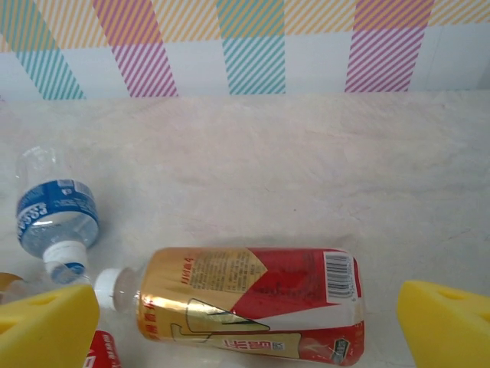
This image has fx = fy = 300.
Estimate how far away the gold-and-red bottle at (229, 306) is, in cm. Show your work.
True size ≈ 6.2 cm
Edge pixels: (228, 349), (231, 247)
Apparent size = √((231 − 228)² + (349 − 247)²) = 102 px
Depth = focal length × true size / apparent size = 300 × 6.2 / 102 = 18.2 cm
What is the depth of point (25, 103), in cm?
52.5
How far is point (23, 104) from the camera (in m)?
0.522
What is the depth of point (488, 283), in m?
0.229
